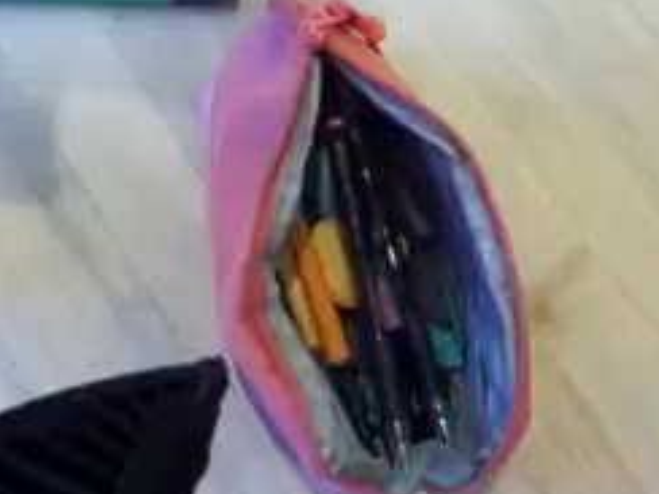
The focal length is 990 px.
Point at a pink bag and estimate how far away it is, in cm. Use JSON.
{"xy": [365, 268], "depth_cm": 41.8}
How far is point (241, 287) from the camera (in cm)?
36.5
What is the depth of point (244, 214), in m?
0.372
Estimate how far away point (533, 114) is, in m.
0.492
